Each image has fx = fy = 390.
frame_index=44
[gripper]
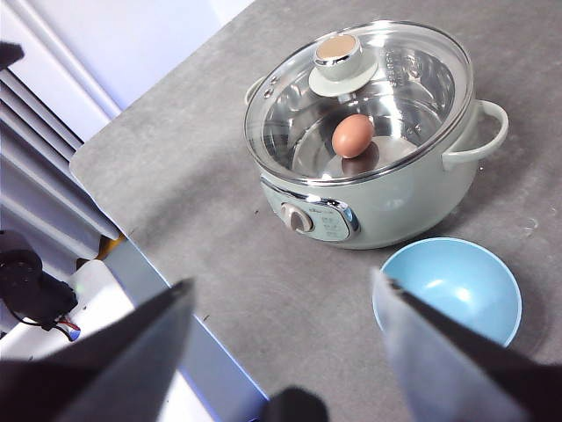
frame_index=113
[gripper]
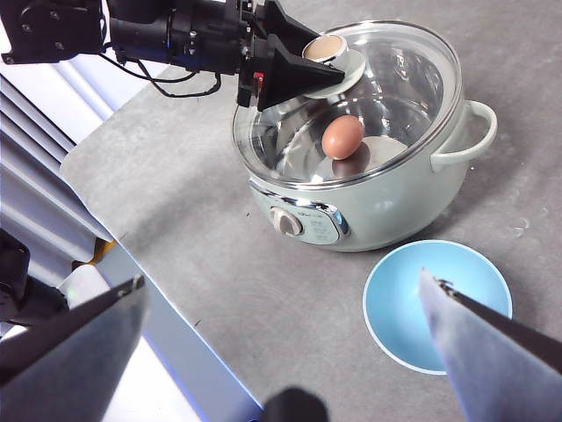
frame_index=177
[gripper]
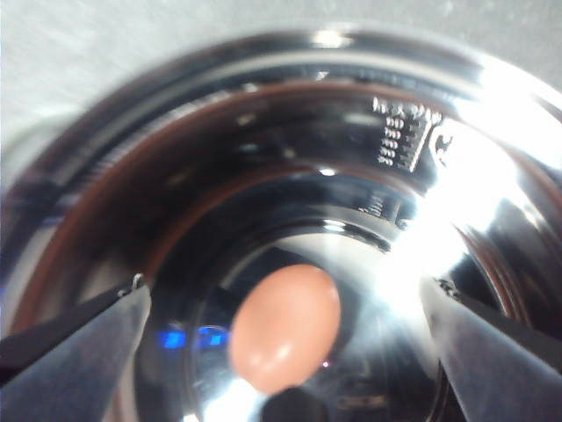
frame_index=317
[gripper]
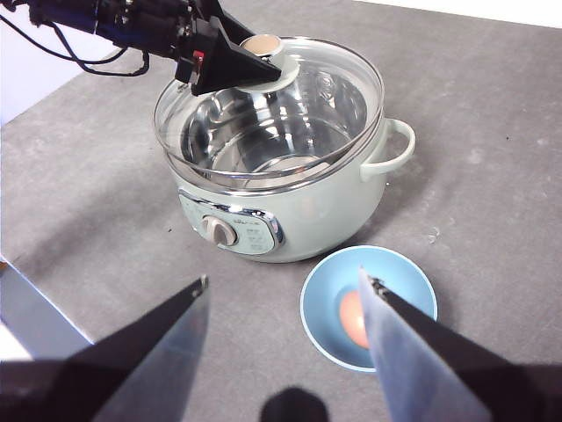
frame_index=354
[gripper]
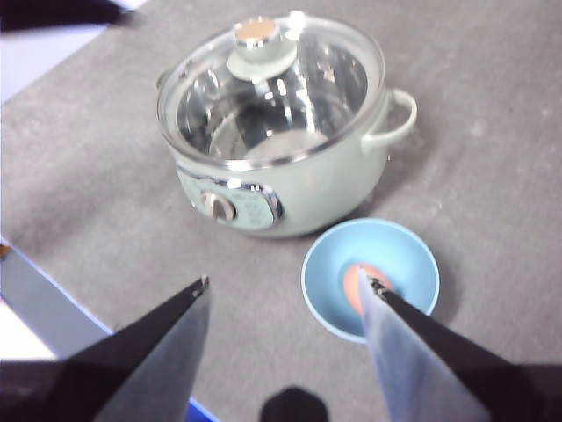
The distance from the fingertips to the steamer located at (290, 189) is 23.5 centimetres.
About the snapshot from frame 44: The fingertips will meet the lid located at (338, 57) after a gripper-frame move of 4.8 centimetres to the right, 7.1 centimetres up and 28.1 centimetres forward.
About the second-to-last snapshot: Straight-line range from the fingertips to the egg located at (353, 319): 25.6 centimetres.
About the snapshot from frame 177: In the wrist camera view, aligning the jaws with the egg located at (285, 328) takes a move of 0.1 centimetres to the left and 2.9 centimetres down.
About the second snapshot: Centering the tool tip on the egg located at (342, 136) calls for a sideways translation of 6.3 centimetres to the right.
